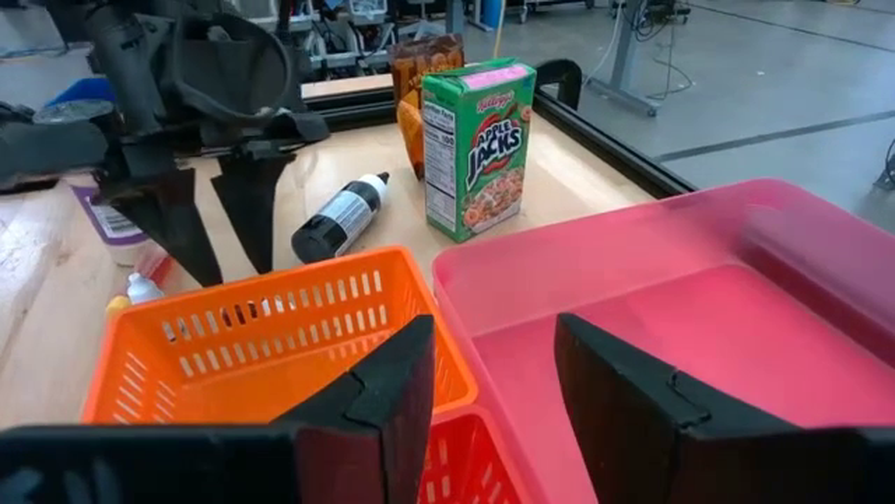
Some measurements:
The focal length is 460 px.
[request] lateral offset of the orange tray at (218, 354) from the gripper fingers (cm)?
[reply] About 14.1 centimetres to the left, I think.
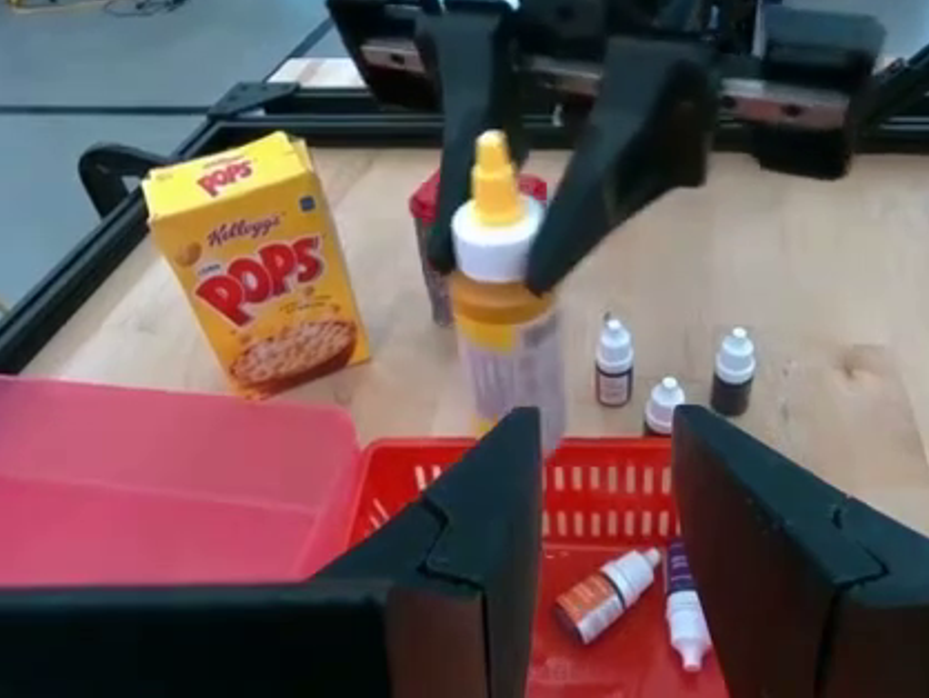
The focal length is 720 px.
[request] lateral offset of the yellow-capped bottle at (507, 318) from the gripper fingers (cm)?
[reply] About 1.8 centimetres to the left, I think.
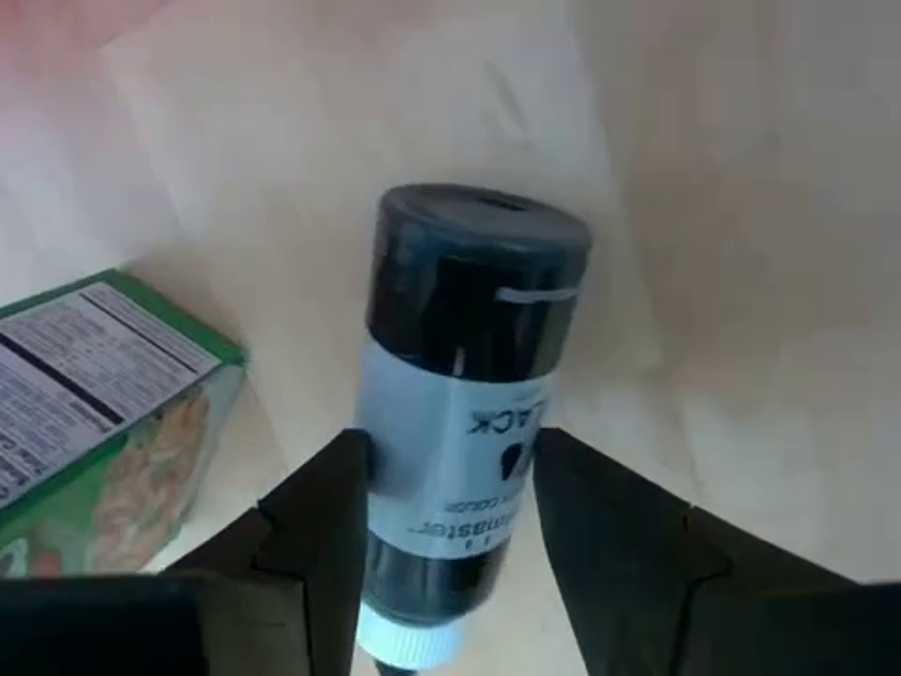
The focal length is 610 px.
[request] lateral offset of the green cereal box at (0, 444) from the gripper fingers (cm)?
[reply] About 7.5 centimetres to the left, I think.
